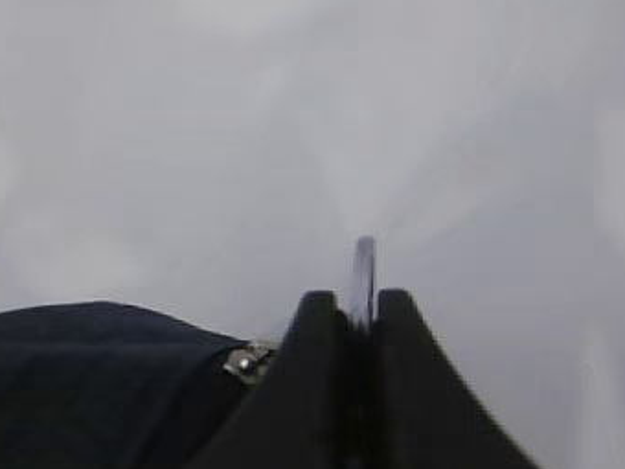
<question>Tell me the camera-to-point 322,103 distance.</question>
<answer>Approx. 364 mm</answer>
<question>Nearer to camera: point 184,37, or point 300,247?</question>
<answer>Point 300,247</answer>
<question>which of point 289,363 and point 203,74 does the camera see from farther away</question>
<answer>Point 203,74</answer>
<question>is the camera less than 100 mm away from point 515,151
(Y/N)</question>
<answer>N</answer>
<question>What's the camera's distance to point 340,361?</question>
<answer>Approx. 101 mm</answer>
